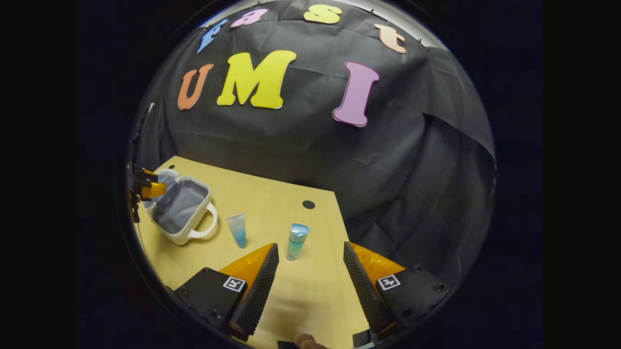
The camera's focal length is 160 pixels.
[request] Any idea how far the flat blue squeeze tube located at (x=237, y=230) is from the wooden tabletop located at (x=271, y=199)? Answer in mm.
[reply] My estimate is 307 mm.
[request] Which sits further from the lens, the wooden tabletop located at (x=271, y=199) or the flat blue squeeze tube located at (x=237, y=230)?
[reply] Looks like the wooden tabletop.
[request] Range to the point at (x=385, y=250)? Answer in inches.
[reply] 38.5 in, roughly.
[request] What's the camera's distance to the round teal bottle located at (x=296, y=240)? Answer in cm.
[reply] Estimated at 34.7 cm.
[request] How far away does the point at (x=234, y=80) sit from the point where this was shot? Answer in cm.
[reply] Its depth is about 50.8 cm.
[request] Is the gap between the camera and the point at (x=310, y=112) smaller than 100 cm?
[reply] Yes
